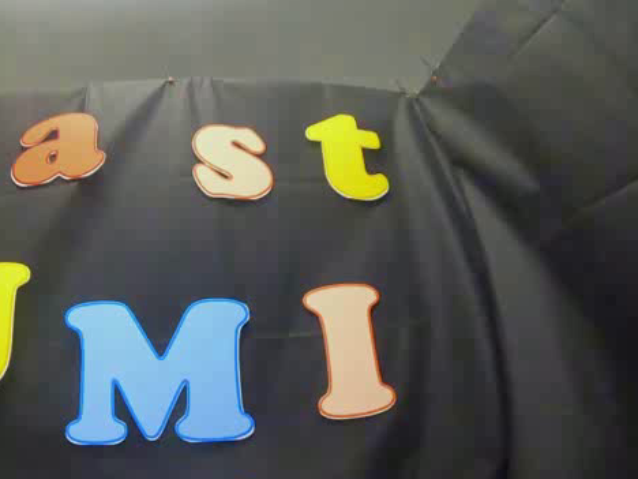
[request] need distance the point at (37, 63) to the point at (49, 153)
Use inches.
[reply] Straight line: 74.8 in.
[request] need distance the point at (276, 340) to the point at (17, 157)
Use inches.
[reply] Straight line: 30.9 in.
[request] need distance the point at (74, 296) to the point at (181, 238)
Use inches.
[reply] Straight line: 10.1 in.
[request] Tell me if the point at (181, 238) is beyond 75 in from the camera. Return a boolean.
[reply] false
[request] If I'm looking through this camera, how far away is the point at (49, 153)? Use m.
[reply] About 0.917 m from the camera.
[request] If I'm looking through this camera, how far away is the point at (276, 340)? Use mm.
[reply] That's 813 mm.
